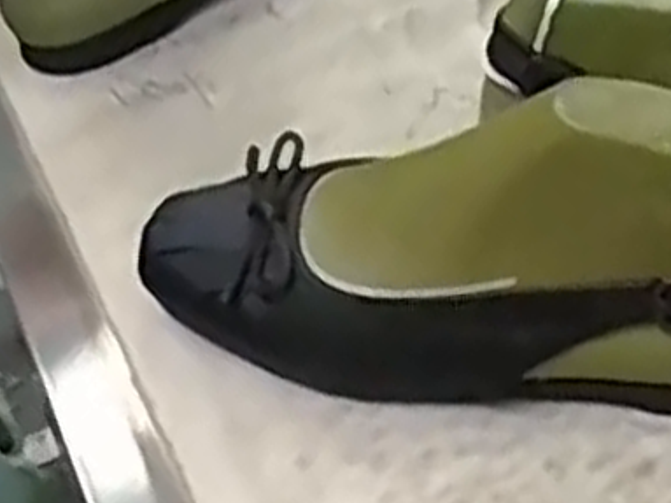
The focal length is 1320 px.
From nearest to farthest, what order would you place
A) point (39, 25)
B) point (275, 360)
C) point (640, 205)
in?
point (640, 205) → point (275, 360) → point (39, 25)

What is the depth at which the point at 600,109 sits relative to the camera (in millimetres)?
417

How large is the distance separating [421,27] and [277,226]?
0.197 meters

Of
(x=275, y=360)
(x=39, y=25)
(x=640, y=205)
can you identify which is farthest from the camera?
(x=39, y=25)

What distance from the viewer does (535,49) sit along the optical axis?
0.494 m

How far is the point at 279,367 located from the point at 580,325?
0.344 feet

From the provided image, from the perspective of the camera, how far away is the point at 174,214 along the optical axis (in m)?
0.507

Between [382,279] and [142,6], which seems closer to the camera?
[382,279]

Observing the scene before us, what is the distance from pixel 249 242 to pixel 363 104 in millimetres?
140

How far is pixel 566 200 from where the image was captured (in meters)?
0.420

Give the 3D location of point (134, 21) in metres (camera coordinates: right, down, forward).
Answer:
(-0.097, -0.110, 0.638)

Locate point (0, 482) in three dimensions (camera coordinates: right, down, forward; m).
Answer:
(-0.176, 0.122, 0.684)

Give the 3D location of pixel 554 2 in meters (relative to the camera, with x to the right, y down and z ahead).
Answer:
(0.078, -0.089, 0.482)

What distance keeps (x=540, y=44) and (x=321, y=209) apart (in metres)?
0.102

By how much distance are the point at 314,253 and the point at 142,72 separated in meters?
0.200

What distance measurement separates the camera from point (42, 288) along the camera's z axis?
0.622m

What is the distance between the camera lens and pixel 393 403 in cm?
45.9

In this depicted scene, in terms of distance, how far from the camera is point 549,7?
482 mm

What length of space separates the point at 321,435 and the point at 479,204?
96 mm

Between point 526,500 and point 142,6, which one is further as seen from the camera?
point 142,6

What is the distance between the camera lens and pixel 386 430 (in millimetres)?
452

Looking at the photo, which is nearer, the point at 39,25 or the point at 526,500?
the point at 526,500

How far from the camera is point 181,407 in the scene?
475mm
